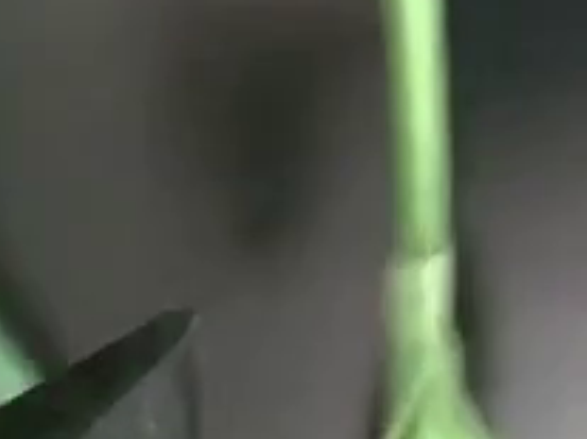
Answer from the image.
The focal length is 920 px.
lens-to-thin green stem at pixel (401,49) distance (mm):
111
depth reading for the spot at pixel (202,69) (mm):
119
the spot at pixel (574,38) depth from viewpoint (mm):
108
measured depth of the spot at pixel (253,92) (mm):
119
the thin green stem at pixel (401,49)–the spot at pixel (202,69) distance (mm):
26
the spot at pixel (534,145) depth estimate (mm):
114
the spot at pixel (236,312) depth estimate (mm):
133
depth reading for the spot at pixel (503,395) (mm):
131
